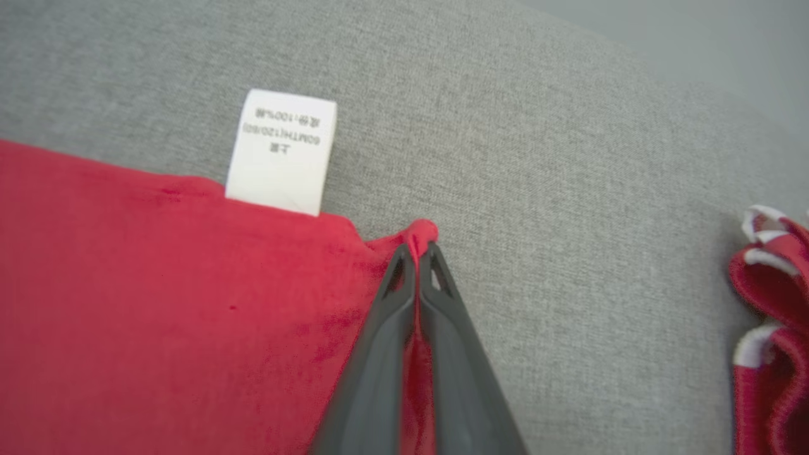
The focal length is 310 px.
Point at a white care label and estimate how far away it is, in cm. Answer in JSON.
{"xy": [287, 122], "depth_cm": 8.6}
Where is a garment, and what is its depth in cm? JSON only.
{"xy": [186, 296], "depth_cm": 8.4}
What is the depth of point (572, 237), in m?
0.127
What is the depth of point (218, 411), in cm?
7.8
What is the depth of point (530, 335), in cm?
10.9
